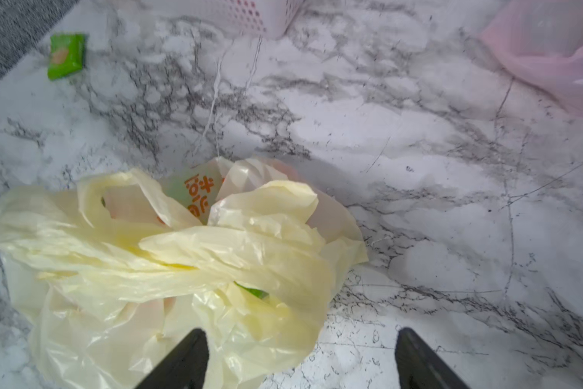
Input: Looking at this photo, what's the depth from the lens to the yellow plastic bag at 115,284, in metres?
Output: 0.140 m.
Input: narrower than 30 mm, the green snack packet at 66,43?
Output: No.
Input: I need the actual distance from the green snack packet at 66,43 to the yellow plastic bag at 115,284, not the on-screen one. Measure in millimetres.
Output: 499 mm.
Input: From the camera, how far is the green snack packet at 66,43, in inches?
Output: 16.8 in.
